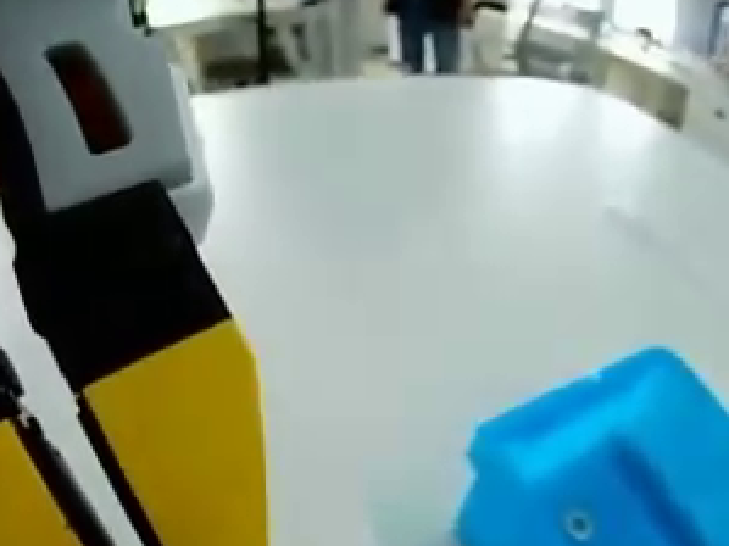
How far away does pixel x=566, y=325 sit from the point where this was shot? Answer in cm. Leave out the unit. 30.3
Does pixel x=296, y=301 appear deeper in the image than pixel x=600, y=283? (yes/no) no
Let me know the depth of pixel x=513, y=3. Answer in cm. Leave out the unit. 293.0
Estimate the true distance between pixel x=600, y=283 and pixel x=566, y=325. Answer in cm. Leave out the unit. 6.9
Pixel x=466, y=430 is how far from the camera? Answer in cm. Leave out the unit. 22.8
